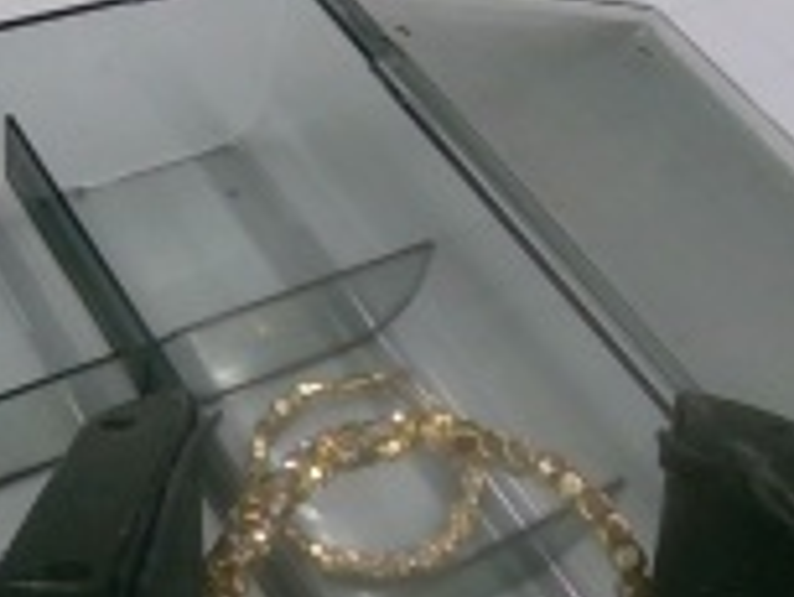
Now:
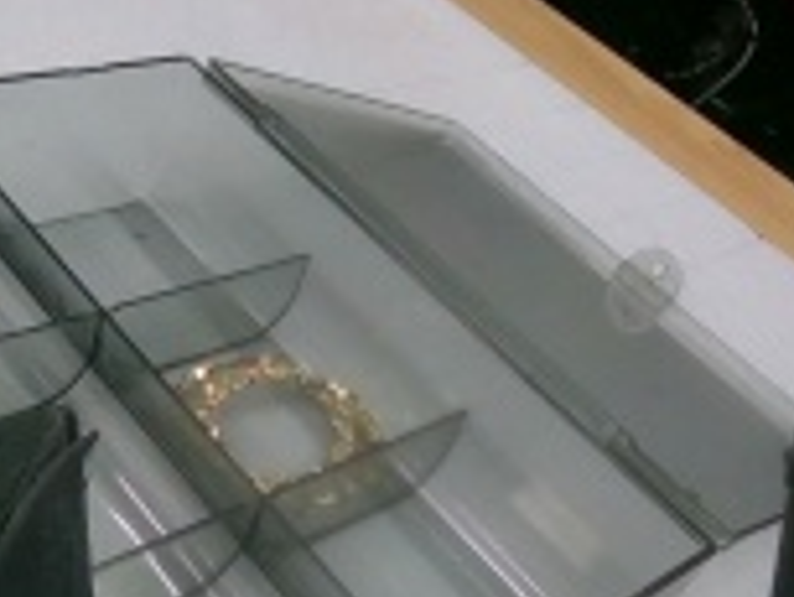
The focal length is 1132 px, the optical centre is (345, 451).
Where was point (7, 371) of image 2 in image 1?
[35, 420]
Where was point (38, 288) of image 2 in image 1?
[88, 290]
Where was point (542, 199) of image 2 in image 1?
[758, 114]
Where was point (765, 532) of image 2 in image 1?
out of view
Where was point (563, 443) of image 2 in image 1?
hidden
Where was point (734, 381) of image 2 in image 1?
out of view
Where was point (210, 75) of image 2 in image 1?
out of view
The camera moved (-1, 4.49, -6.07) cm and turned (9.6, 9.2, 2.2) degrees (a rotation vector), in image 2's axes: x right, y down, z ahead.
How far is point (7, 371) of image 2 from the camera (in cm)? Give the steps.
In image 1: (35, 420)
Lens distortion: small
Without the rotation = (35, 420) rotated by (-9.6, -9.2, -2.2) degrees = (-173, 632)
Disparity in y = 632 - 371 = 261 px
Pixels from centre = 632 - 451 = 181 px
Depth = (focal length · move down - pixels from centre · move ahead) / disparity = (1132 · 4.49 - 181 · (-6.07)) / 261 = (5082.68 - (-1098.67)) / 261 = 6181.35 / 261 = 23.7 cm
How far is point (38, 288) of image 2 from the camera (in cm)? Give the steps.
In image 1: (88, 290)
Lens distortion: small
Without the rotation = (88, 290) rotated by (-9.6, -9.2, -2.2) degrees = (-112, 492)
Disparity in y = 492 - 288 = 204 px
Pixels from centre = 492 - 451 = 41 px
Depth = (focal length · move down - pixels from centre · move ahead) / disparity = (1132 · 4.49 - 41 · (-6.07)) / 204 = (5082.68 - (-248.87)) / 204 = 5331.55 / 204 = 26.1 cm
